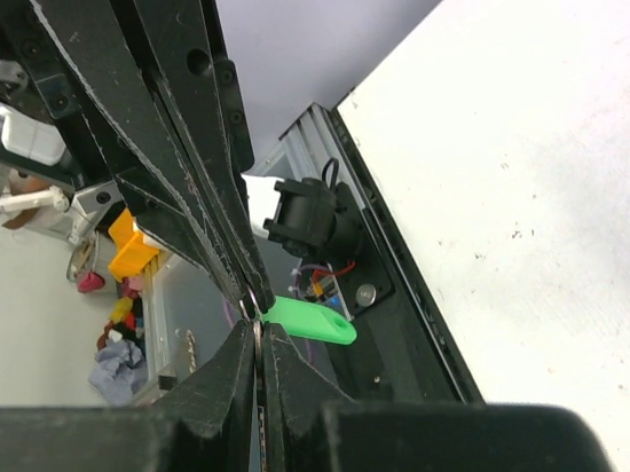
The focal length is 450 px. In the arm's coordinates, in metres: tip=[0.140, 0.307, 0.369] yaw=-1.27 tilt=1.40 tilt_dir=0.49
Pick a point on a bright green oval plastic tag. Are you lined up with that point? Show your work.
Bright green oval plastic tag: pixel (306, 320)
Going straight down, the gripper lands at: (585, 424)
Error right in the image: about 0.006 m, ignoring height (the point only appears left of the landing spot because of the viewpoint)
Error up in the image: about 0.006 m
Image right, in the arm's axes = (cos(yaw), sin(yaw)) = (cos(-1.27), sin(-1.27)) = (0.296, -0.955)
Image up, in the arm's axes = (-sin(yaw), cos(yaw)) = (0.955, 0.296)
Move = error right * image right + error up * image up = 0.006 * (0.296, -0.955) + 0.006 * (0.955, 0.296) = (0.008, -0.004) m
Goal = tip + move = (0.140, 0.307) + (0.008, -0.004) = (0.148, 0.303) m
Length of the move = sqrt(0.008^2 + (-0.004)^2) = 0.009 m
Lined up (within 0.02 m)? 0.009 < 0.02, so yes
